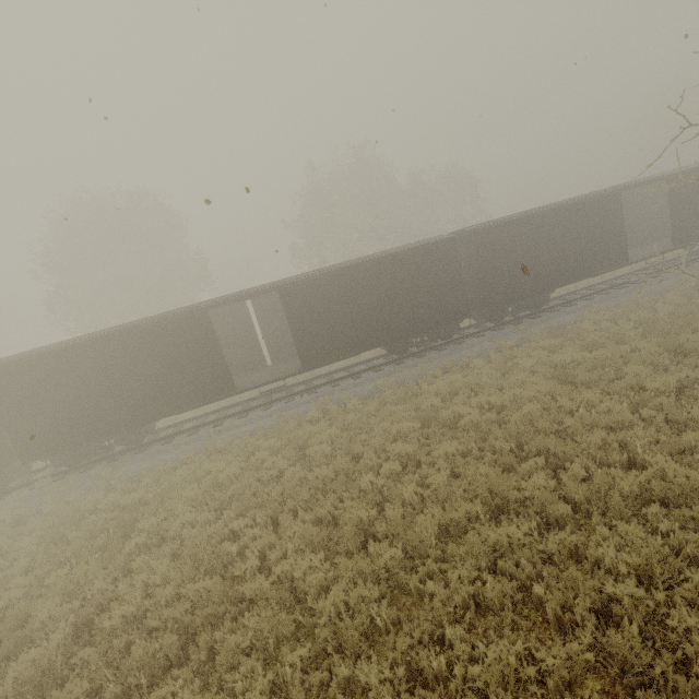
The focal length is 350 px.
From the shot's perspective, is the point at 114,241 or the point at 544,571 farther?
the point at 114,241

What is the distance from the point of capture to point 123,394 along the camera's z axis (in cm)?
1316

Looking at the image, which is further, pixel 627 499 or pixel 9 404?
pixel 9 404

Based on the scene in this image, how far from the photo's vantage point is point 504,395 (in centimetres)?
1011

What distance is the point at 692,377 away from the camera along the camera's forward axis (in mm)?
8539

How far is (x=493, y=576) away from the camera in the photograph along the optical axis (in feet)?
17.3

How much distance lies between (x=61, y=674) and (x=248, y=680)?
350 centimetres

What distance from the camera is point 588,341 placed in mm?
12461

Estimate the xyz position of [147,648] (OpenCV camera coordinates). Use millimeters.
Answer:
(-3212, 4761, 5570)

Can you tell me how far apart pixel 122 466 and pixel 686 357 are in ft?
61.7

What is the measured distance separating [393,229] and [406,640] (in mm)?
33377

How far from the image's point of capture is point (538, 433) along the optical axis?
27.3ft

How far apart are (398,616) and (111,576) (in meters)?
6.49

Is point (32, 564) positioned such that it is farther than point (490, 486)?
Yes

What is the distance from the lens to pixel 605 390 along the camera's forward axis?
9.49 m

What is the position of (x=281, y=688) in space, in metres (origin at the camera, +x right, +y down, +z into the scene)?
(-0.92, 4.59, 4.73)

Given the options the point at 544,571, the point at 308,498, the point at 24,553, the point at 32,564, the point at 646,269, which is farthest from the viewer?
the point at 646,269

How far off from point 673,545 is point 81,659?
973cm

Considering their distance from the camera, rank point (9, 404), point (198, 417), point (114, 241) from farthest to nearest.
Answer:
point (114, 241) > point (198, 417) > point (9, 404)

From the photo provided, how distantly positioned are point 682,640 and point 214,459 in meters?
11.6

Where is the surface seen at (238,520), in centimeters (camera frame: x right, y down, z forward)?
(-254, 391, 800)

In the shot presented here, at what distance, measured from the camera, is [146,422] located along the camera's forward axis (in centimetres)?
1346
